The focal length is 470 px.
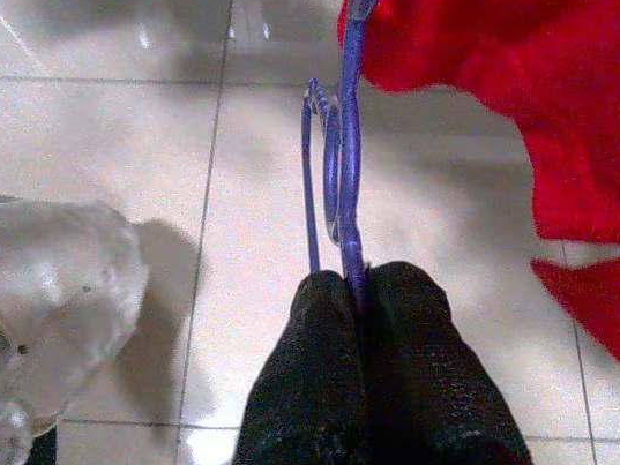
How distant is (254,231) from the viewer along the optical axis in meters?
0.750

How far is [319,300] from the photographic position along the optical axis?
0.260ft

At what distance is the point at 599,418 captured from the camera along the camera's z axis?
26.11 inches

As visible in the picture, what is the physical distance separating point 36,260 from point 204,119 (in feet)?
1.592

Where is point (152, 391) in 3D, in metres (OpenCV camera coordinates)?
(-0.224, 0.228, 0.658)

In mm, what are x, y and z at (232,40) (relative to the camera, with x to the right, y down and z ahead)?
(-150, -371, 904)

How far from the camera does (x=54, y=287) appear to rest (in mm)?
426

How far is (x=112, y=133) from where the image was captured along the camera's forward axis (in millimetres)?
824

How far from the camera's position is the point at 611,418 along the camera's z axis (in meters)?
0.662

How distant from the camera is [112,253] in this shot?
500 millimetres

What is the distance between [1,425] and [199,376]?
1.070 feet

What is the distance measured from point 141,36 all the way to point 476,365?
3.275ft

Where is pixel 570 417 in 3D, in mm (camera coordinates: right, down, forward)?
(382, 271, 662)

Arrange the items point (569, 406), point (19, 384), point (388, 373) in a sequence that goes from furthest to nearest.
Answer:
1. point (569, 406)
2. point (19, 384)
3. point (388, 373)

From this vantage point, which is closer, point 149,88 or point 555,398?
point 555,398

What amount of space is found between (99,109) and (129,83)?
0.240ft

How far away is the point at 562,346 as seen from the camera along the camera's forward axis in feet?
2.266

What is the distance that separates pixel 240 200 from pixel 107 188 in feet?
0.739

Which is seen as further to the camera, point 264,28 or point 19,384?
point 264,28

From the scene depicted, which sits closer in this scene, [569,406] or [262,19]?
[569,406]

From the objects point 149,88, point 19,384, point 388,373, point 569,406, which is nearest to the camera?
point 388,373

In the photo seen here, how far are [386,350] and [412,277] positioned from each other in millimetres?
18

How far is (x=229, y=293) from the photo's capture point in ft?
2.333
